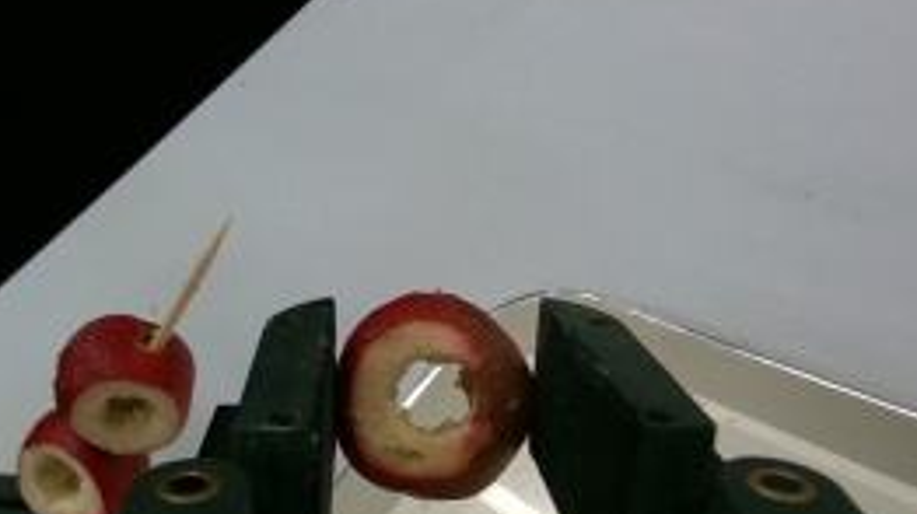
Can you tell how far the top hollowed fruit near (127, 382) is from the camera (centimetres)? Leave out the unit. 15.7
What's the depth to the wooden skewer (centimetres)? Leave out the unit. 16.3
width of the top hollowed fruit near (127, 382) (centimetres)? Leave out the unit. 2.9
